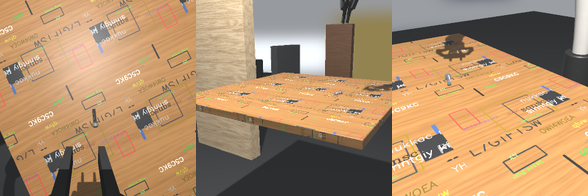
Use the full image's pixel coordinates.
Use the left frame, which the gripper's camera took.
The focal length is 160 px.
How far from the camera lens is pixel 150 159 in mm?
449

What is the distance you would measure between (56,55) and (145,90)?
10.53 inches

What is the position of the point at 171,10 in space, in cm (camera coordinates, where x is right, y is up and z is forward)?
(21.0, 25.0, 47.0)

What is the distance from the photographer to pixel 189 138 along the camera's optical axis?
18.05 inches

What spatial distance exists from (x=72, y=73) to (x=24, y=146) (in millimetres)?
240

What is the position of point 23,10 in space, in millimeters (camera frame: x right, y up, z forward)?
(-213, 249, 441)

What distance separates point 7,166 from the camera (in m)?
1.155

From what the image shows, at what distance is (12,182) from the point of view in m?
1.152

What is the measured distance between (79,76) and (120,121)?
0.169 m

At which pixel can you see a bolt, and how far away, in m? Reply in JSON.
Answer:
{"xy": [95, 118], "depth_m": 0.432}

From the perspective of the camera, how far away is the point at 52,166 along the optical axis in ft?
1.410

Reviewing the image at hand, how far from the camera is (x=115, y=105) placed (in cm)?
44.8

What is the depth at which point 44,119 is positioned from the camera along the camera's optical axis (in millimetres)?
433

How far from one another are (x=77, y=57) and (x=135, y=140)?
0.919 feet

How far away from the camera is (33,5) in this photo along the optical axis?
0.444 metres
